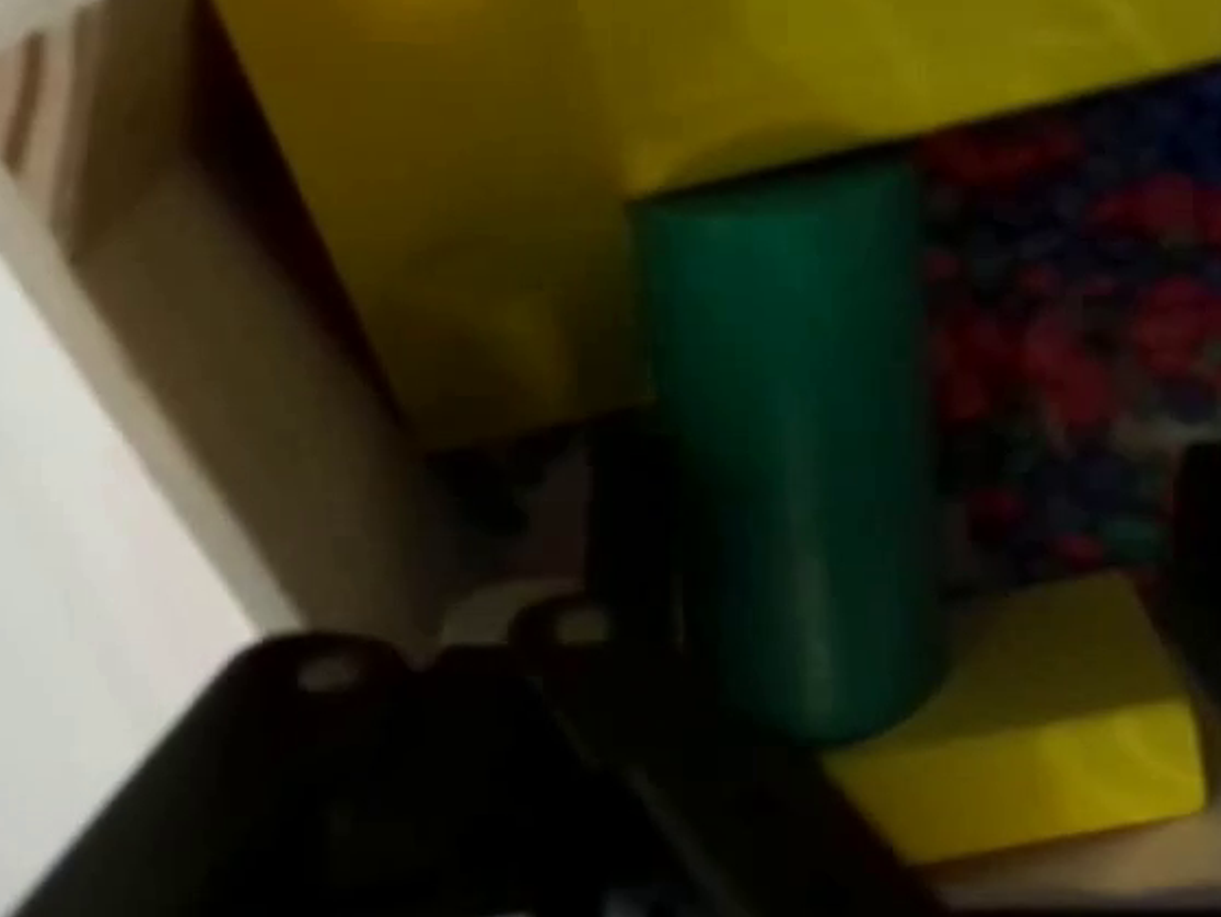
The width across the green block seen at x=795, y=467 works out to 26 mm.
